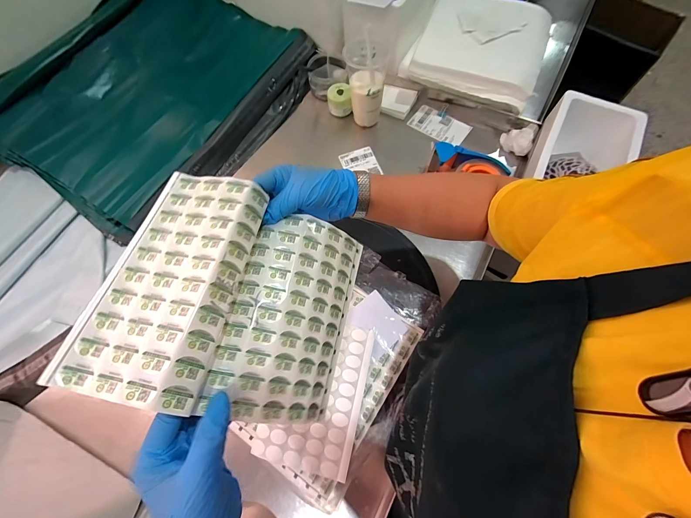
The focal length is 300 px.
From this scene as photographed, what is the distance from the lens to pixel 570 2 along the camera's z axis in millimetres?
845

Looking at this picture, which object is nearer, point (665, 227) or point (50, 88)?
point (665, 227)

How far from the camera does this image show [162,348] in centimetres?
22.7

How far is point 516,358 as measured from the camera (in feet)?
0.771

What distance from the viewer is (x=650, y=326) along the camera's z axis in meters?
0.183

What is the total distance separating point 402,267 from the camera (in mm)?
550

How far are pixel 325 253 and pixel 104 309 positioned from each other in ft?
0.661

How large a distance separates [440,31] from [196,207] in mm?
657

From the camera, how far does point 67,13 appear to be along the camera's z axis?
842mm

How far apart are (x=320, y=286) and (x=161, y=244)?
0.508 ft

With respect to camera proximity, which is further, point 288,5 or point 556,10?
point 556,10

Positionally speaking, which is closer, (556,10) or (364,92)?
(364,92)

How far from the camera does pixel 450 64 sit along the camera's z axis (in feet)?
2.042

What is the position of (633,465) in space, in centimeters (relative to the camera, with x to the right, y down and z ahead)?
(15.2, 11.0, 16.1)

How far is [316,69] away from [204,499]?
83.3cm

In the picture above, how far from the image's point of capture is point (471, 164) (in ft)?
1.906

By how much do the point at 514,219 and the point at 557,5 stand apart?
0.951 metres

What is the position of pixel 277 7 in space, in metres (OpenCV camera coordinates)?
(-0.175, -0.646, 0.780)

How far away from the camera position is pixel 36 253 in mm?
642

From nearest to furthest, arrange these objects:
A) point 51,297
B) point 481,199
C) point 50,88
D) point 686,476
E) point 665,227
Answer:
point 686,476 → point 665,227 → point 481,199 → point 51,297 → point 50,88

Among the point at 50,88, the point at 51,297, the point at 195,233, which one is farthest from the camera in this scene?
the point at 50,88

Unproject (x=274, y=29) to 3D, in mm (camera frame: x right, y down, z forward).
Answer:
(-193, -620, 822)

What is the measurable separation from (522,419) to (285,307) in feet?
0.697
